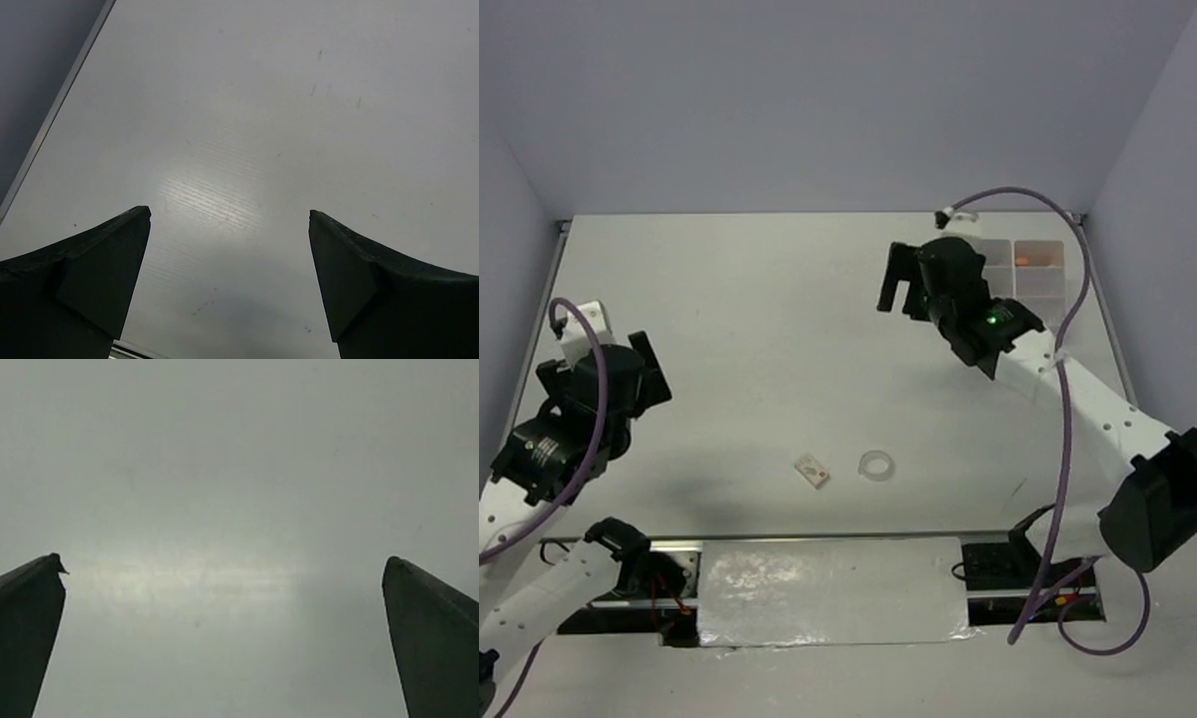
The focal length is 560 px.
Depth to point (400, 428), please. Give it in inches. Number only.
14.2
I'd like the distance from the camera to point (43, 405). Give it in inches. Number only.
17.0
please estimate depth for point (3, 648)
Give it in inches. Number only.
4.6
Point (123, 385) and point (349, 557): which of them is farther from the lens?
point (123, 385)
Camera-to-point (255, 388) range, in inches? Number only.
15.3
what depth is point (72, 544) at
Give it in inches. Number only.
16.2
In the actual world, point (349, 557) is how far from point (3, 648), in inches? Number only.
10.7
